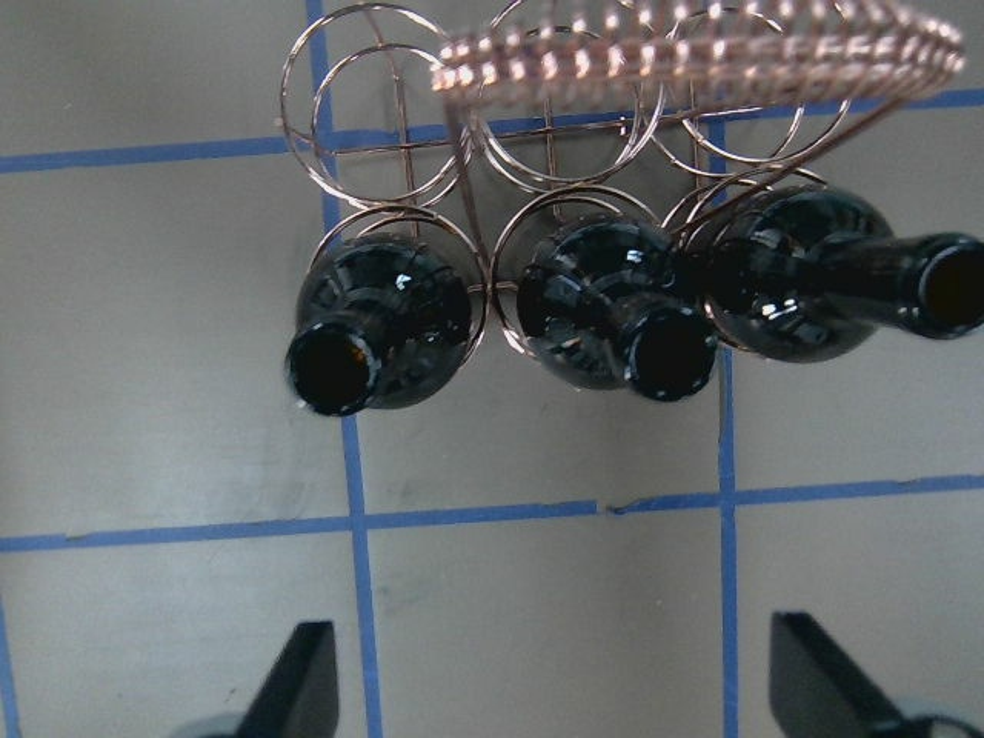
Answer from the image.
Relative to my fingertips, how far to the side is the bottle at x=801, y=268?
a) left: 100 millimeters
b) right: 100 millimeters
b)
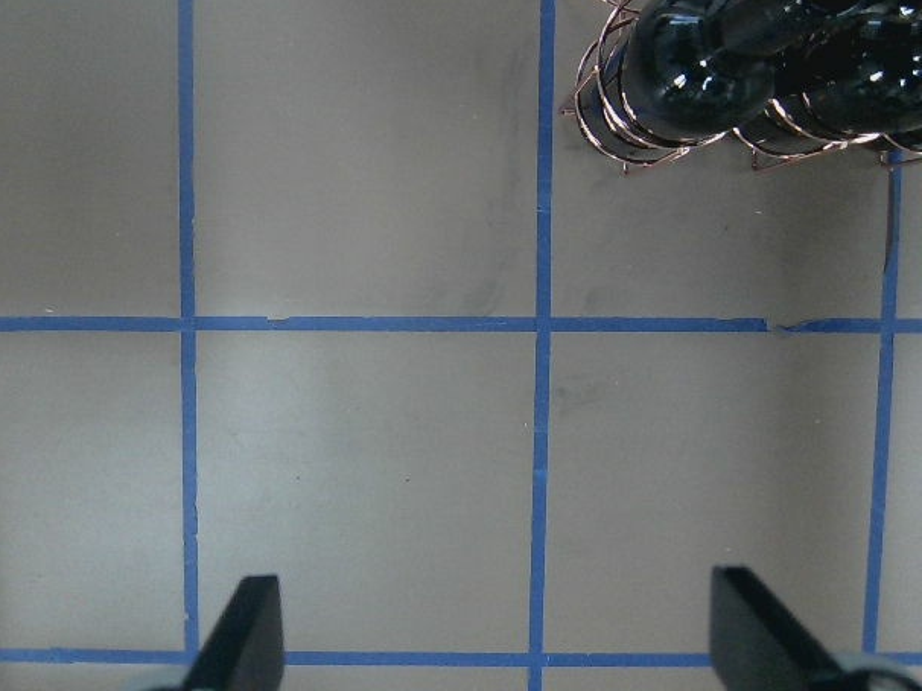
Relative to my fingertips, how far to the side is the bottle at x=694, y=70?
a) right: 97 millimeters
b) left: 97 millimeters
a)
